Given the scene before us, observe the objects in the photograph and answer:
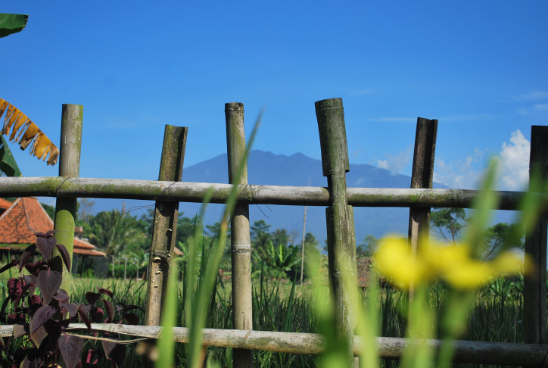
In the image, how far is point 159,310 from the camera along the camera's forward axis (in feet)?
7.21

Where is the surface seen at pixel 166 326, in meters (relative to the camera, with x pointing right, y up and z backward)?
(-0.07, -0.09, -0.26)

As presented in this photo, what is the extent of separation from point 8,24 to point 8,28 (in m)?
0.06

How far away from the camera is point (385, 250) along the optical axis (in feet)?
1.42

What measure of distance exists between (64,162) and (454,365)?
7.82ft

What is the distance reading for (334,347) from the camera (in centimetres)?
30

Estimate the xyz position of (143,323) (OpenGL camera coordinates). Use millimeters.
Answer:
(-736, -787, -2342)

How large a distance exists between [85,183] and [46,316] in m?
0.71

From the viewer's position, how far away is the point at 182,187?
82.2 inches

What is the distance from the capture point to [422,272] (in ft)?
1.17

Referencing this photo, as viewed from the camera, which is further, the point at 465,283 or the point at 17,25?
the point at 17,25

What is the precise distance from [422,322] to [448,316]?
0.05 m

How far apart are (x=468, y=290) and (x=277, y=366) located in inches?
87.9

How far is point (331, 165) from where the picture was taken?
6.91 ft

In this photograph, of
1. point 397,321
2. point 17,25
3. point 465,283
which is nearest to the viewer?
point 465,283

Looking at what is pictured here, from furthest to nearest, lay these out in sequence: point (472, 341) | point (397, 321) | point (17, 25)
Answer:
point (17, 25) > point (397, 321) > point (472, 341)

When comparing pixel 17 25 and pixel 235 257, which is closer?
pixel 235 257

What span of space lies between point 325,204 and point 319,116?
0.46 m

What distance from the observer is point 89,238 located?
41.0m

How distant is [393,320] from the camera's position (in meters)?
2.59

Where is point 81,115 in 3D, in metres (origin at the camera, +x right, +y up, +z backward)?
(-1.07, 0.38, -2.31)

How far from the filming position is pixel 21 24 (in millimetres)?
4242

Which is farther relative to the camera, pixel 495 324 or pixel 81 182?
pixel 495 324
